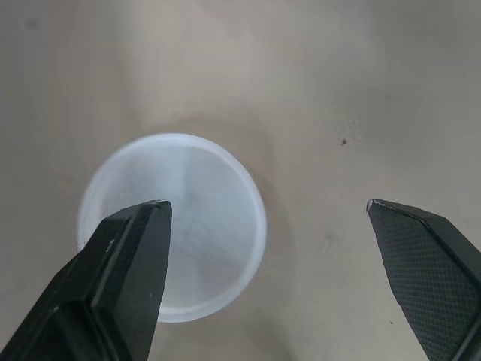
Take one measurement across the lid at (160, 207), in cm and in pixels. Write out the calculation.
Real size ≈ 6.9 cm
Edges: (107, 160), (247, 284)
Apparent size = sqrt((247 - 107)^2 + (284 - 160)^2) = 187 px
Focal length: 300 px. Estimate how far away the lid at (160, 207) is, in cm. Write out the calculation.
Distance from the camera = focal length * real size / apparent size = 300 * 6.9 / 187 = 11.1 cm
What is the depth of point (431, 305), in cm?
6.9
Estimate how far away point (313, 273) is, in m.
0.110
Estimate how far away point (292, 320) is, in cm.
10.8
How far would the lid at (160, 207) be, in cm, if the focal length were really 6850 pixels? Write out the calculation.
Distance from the camera = focal length * real size / apparent size = 6850 * 6.9 / 187 = 252.8 cm
